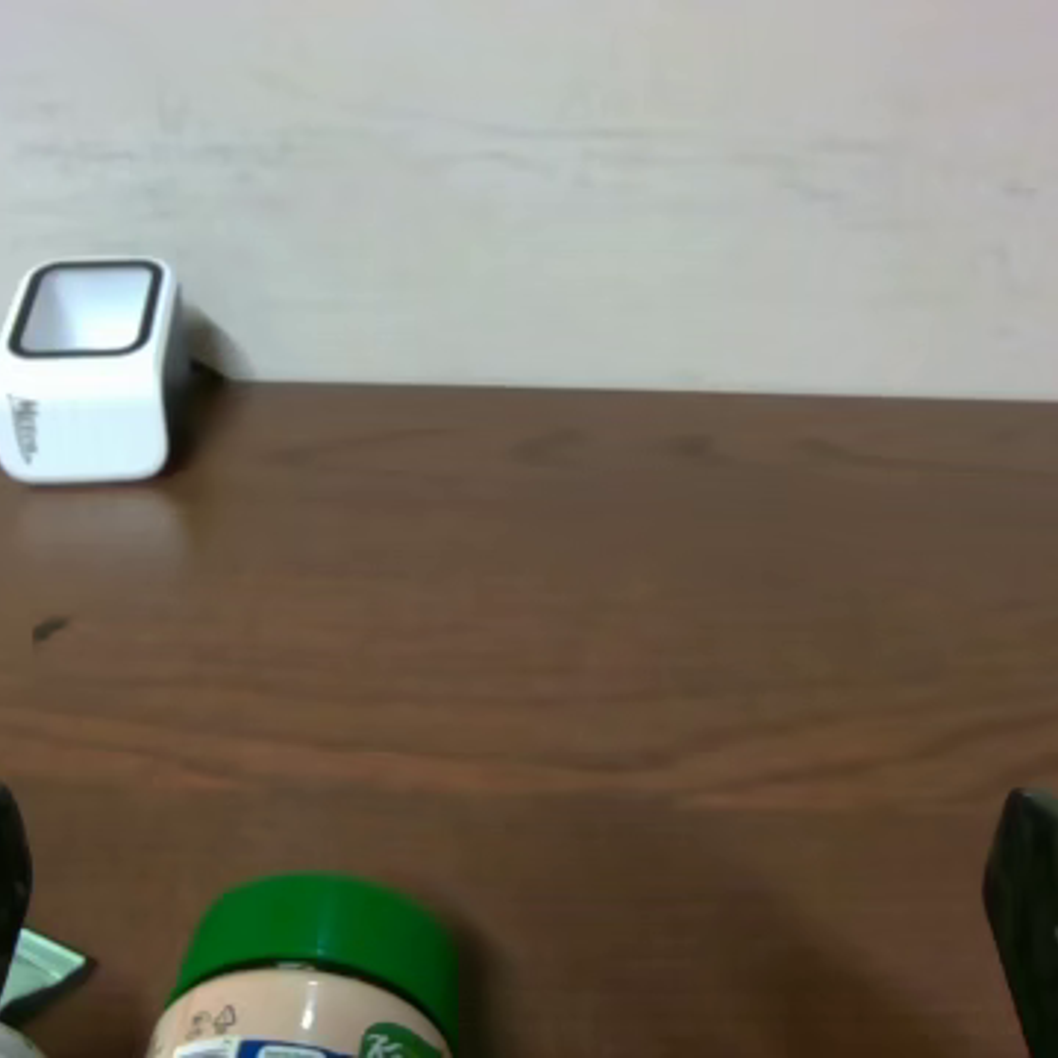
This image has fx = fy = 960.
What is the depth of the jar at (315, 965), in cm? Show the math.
True size ≈ 6.0 cm
Edge pixels: (183, 965), (454, 965)
Apparent size = 454 − 183 = 271 px
Distance from the camera = focal length × true size ÷ apparent size = 960 × 6.0 ÷ 271 = 21.3 cm
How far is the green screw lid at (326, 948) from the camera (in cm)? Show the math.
True size ≈ 5.8 cm
Edge pixels: (198, 928), (453, 968)
Apparent size = √((453 − 198)² + (968 − 928)²) = 258 px
Distance from the camera = focal length × true size ÷ apparent size = 960 × 5.8 ÷ 258 = 21.6 cm
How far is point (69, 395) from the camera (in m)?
0.482
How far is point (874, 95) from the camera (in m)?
0.530
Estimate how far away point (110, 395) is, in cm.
48.5
